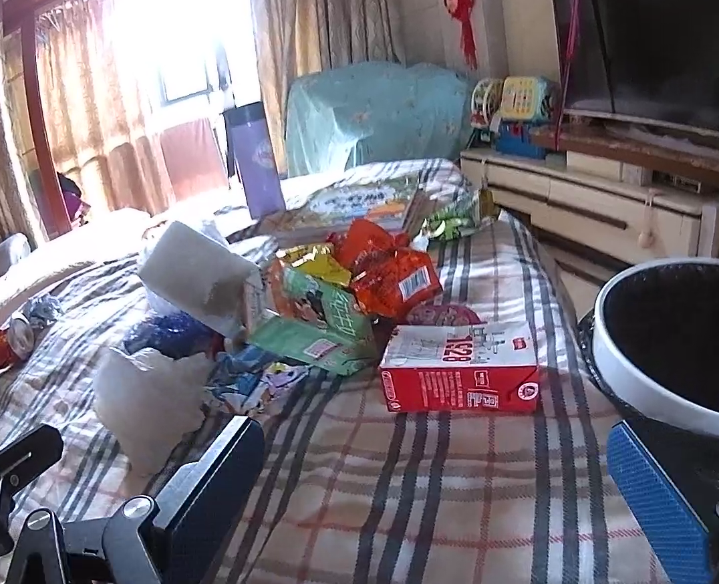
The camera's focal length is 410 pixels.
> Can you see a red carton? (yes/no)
Yes.
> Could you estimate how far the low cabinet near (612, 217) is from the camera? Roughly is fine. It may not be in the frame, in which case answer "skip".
Measured from the camera, the low cabinet near (612, 217) is 108 centimetres away.
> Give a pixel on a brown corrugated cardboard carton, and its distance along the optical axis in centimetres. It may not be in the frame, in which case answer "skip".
skip
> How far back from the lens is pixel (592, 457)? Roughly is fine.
In camera coordinates, pixel (592, 457) has a depth of 16 centimetres.
